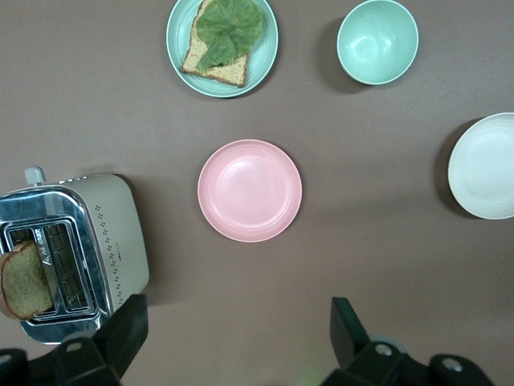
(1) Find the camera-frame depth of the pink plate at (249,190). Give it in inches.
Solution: About 24.2 in
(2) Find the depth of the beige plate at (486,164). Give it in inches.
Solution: About 22.7 in
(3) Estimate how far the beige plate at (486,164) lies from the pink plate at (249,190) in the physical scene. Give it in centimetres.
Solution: About 44.9 cm
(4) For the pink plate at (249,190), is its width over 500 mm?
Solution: No
